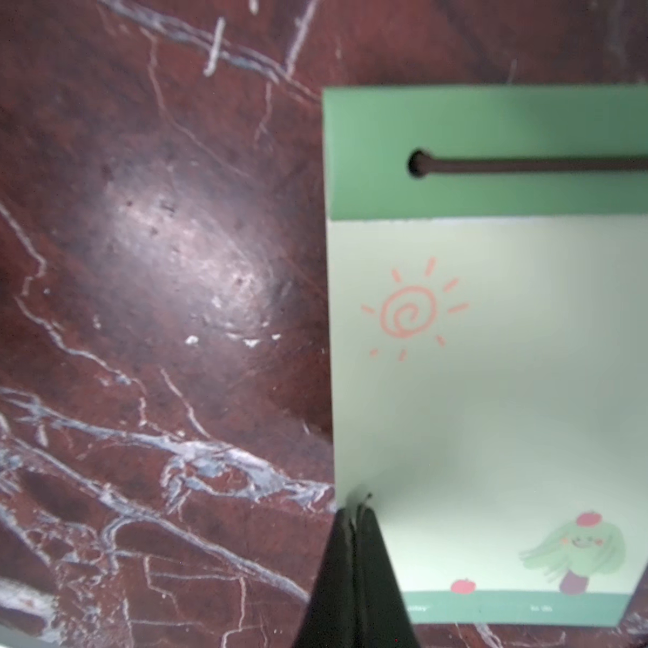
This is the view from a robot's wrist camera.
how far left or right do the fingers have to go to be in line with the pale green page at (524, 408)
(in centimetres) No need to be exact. Right: 4 cm.
